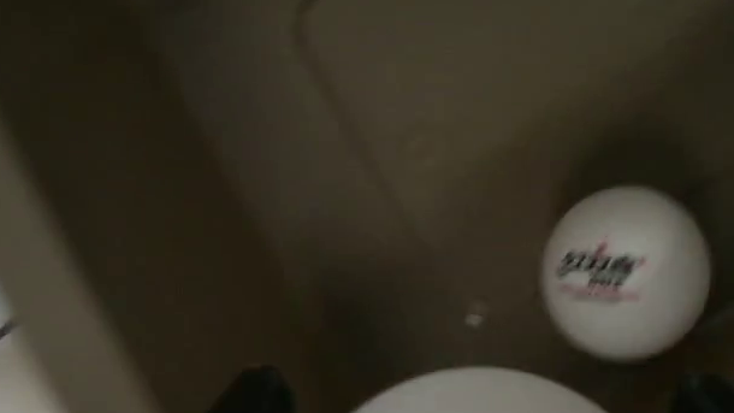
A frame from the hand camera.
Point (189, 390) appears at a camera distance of 22.8 centimetres.
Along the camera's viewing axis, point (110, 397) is 21.3 centimetres out.
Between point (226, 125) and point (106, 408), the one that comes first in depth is point (106, 408).
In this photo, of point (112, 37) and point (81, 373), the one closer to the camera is point (81, 373).
